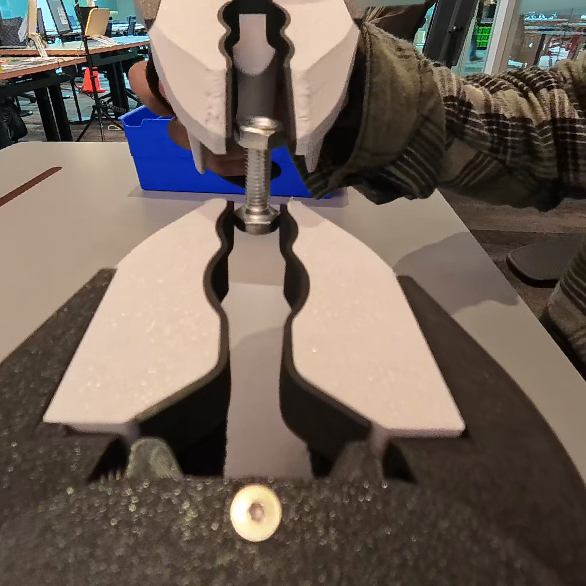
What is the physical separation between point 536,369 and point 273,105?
0.247 metres

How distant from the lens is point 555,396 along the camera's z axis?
27.8 cm

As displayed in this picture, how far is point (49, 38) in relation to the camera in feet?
12.740

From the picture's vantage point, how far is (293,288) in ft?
0.340

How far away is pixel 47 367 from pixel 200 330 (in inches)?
1.07

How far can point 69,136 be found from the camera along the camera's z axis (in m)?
3.082

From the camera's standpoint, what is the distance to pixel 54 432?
62 millimetres

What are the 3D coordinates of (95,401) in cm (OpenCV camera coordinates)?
(-3.3, 1.7, 6.6)

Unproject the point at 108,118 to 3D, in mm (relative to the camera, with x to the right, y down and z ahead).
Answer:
(-1747, -1642, 3453)

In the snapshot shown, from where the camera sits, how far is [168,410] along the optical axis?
67 mm

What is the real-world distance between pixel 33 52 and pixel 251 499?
372.2cm

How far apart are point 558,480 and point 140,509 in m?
0.057

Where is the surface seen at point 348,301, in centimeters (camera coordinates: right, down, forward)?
(1.1, 0.1, 8.9)

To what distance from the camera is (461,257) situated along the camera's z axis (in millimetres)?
414

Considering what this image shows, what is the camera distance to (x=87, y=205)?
1.629ft

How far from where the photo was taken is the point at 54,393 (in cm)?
6.6
